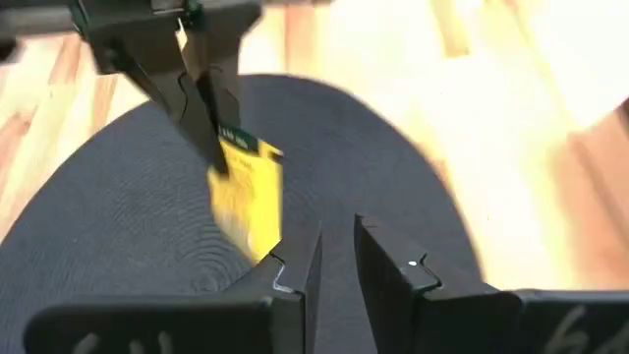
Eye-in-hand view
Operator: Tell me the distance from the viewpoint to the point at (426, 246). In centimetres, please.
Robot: 21.4
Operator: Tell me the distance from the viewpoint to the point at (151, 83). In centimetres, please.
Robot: 13.2
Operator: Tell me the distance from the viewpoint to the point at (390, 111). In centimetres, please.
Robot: 26.4
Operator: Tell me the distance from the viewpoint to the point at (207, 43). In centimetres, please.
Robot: 13.8
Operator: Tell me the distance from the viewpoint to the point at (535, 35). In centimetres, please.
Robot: 27.2
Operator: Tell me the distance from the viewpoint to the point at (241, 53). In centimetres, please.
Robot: 32.2
